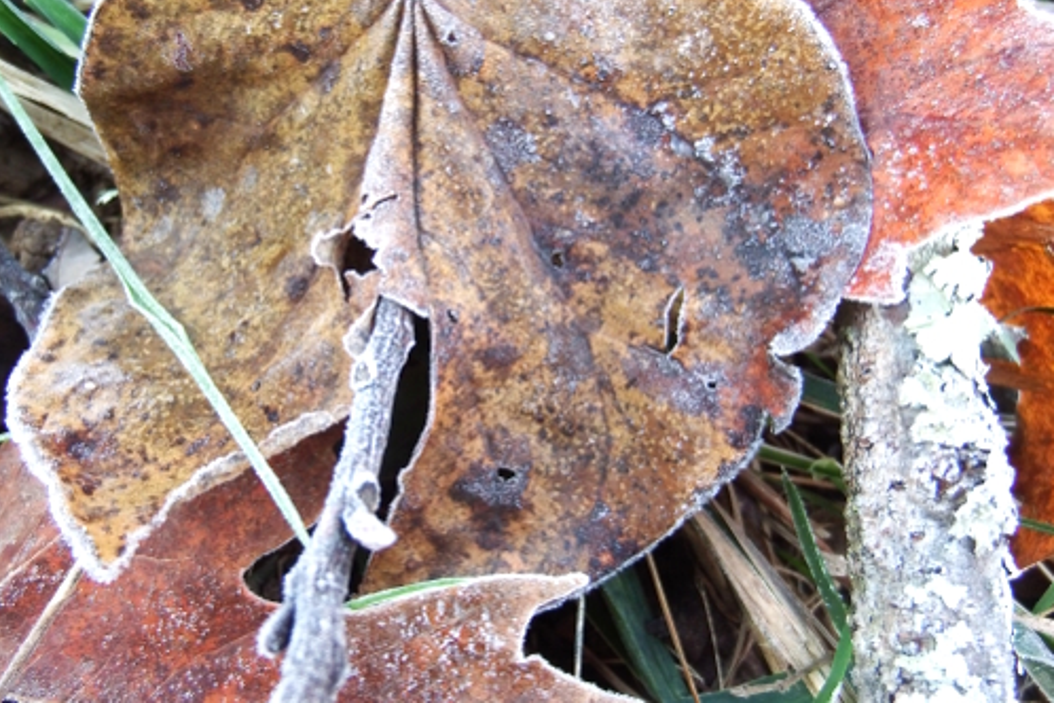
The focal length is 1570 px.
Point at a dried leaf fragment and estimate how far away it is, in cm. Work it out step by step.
Pixel: (481, 208)
Endpoints: (56, 303), (862, 176)
Size in pixels = √((862 - 56)² + (303 - 176)²) = 816 px
Actual size ≈ 9.3 cm
Depth = focal length · actual size / size in pixels = 1570 · 9.3 / 816 = 17.9 cm
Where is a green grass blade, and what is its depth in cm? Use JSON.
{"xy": [138, 286], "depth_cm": 18.1}
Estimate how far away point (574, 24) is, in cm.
17.7
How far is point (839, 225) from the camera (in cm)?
17.6
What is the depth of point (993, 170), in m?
0.174
